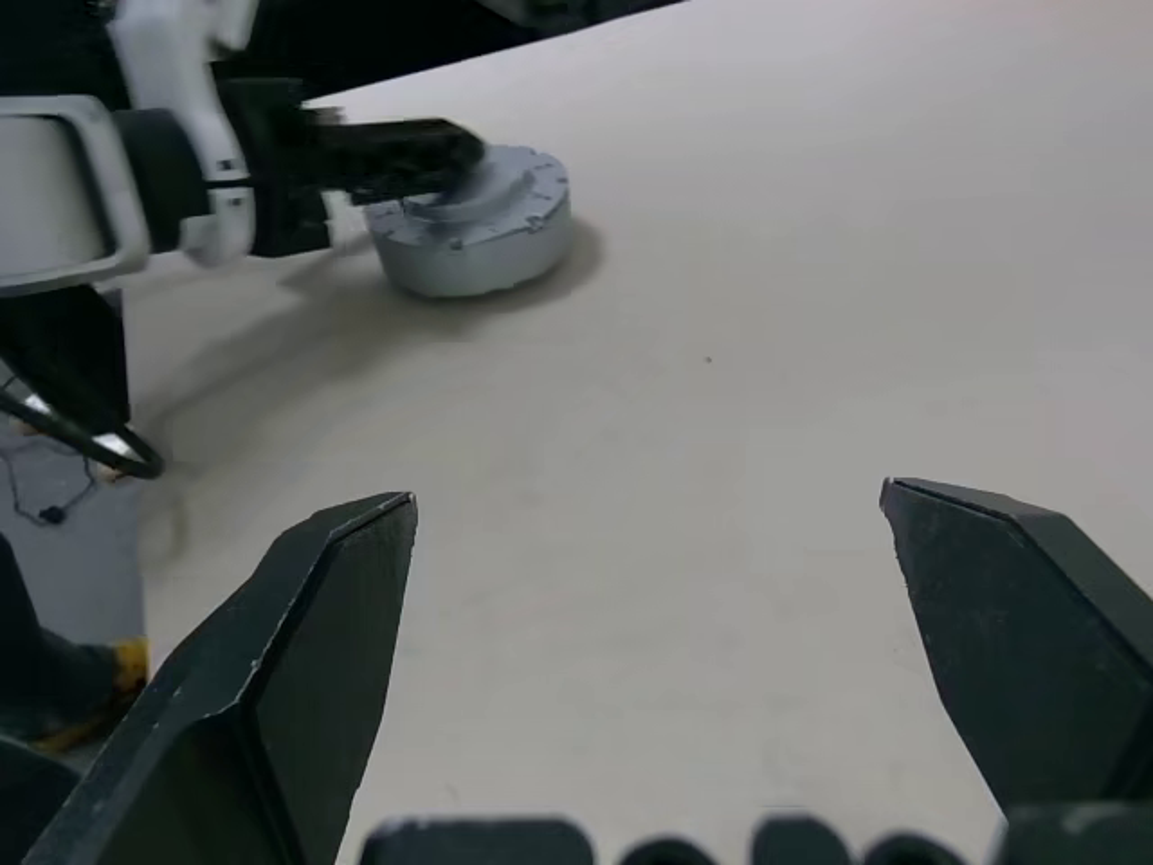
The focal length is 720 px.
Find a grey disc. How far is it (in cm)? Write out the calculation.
Location: (471, 222)
Opposite edges: (388, 275), (568, 182)
Size in pixels = sqrt((568 - 388)^2 + (275 - 182)^2) = 203 px
True size ≈ 9.0 cm
Distance = focal length * true size / size in pixels = 720 * 9.0 / 203 = 31.9 cm
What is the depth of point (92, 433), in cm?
25.2
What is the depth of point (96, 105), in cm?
22.5
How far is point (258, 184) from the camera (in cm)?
26.1
